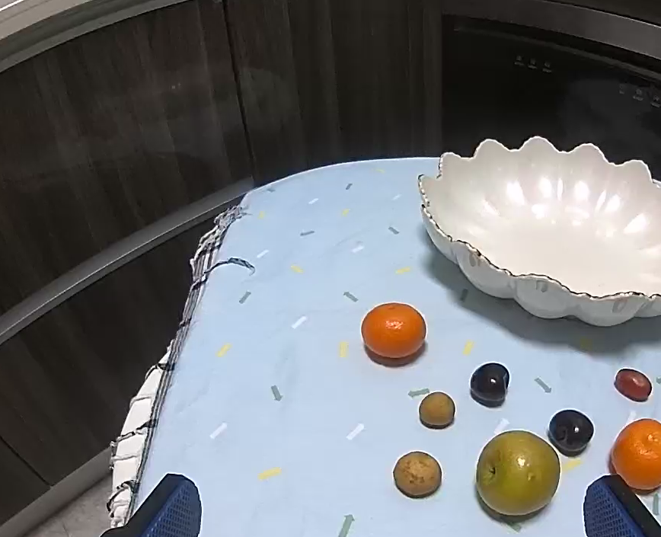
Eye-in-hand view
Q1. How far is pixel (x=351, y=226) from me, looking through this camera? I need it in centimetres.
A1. The depth is 50.1 cm.

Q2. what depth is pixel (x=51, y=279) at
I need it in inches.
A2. Looks like 23.4 in.

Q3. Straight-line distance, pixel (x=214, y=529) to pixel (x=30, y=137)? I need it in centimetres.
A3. Around 52.3 cm, point to point.

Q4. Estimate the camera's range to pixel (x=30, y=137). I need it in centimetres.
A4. 49.9 cm from the camera.

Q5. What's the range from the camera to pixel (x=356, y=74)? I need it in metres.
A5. 0.777 m.

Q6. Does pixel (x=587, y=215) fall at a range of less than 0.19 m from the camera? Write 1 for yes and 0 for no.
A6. 0

